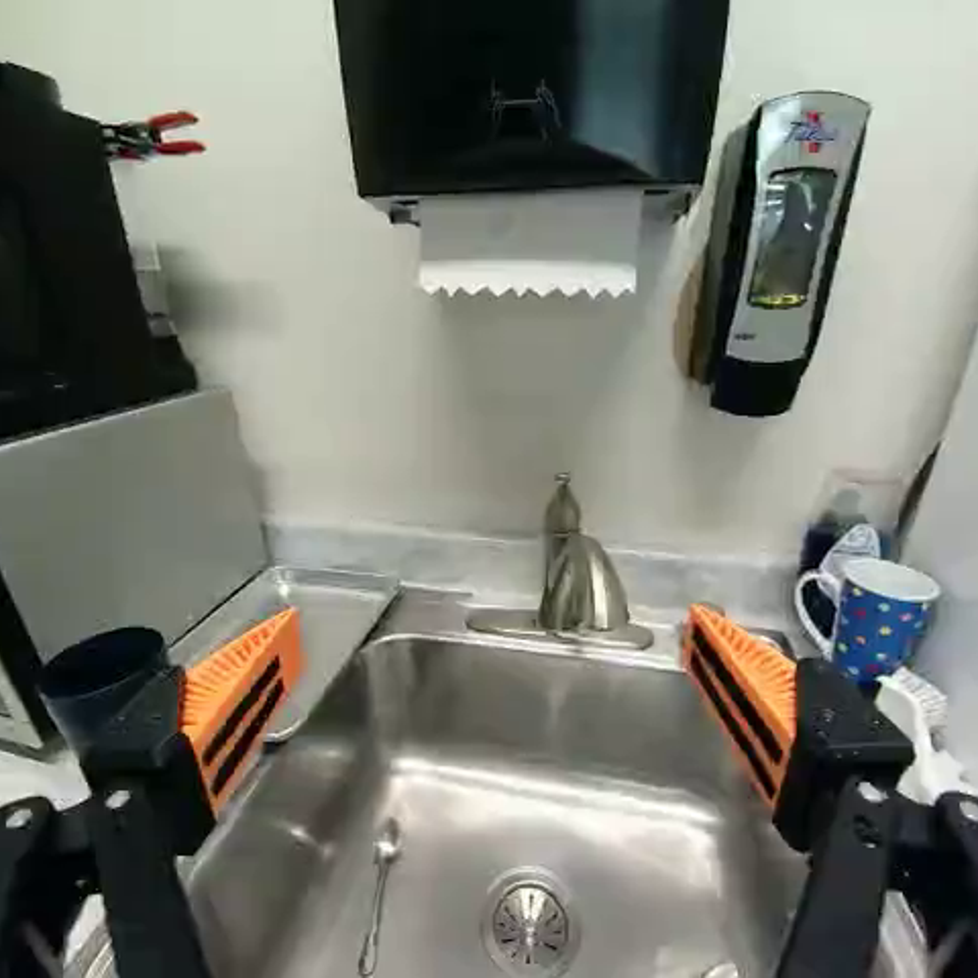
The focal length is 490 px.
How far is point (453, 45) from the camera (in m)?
0.356
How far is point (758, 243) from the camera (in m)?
0.480
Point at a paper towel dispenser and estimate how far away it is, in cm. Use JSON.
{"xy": [473, 96], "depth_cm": 36.8}
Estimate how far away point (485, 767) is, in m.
0.698
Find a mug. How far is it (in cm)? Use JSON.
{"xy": [885, 600], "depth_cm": 51.7}
